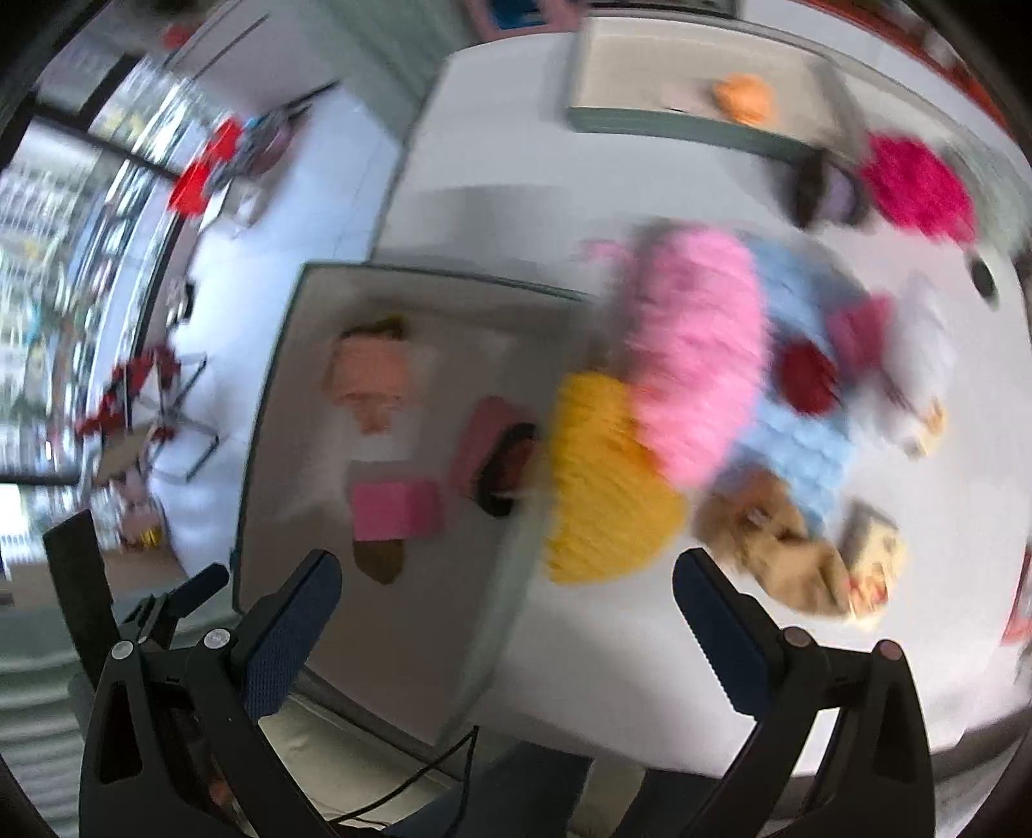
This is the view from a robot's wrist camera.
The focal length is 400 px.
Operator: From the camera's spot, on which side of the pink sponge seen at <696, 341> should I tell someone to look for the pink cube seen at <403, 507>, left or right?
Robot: Left
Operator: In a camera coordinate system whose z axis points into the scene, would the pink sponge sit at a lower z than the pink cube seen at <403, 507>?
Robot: Yes
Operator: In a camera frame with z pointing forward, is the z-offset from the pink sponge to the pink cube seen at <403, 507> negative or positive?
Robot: Positive
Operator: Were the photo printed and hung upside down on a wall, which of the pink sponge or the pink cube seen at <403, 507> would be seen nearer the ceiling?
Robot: The pink cube
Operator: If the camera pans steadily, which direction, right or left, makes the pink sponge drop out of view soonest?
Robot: Left
